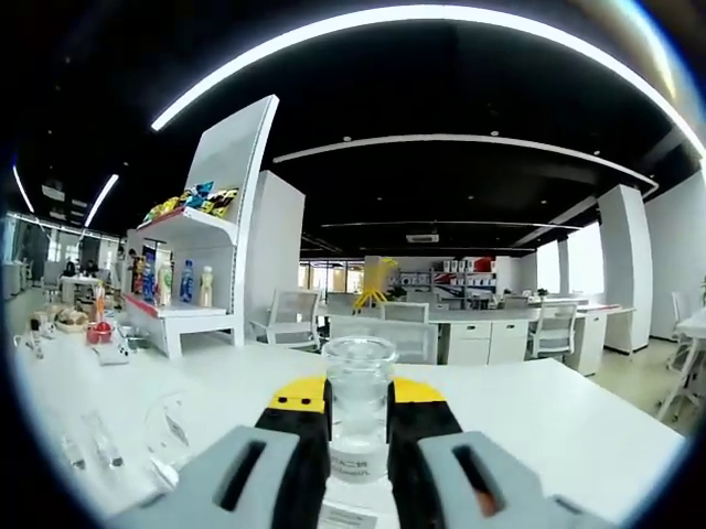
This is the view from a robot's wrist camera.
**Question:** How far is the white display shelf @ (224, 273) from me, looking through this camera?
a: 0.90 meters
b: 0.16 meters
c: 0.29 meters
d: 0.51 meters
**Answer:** a

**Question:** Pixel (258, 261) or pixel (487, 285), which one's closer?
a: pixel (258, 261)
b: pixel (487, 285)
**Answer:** a

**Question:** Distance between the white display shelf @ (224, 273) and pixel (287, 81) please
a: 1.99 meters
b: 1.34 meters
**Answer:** a

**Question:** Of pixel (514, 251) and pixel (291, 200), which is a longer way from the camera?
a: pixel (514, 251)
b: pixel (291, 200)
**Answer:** a

